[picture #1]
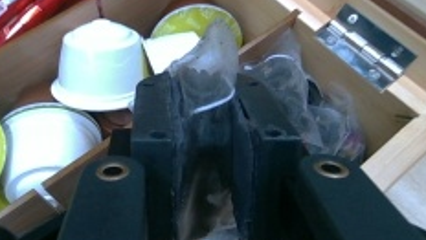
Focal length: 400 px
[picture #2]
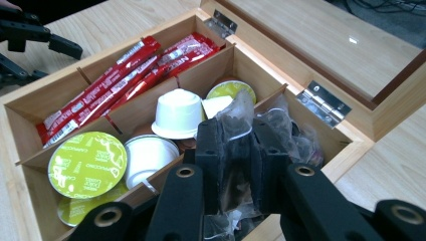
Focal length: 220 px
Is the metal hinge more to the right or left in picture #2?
Right
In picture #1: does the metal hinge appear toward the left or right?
Right
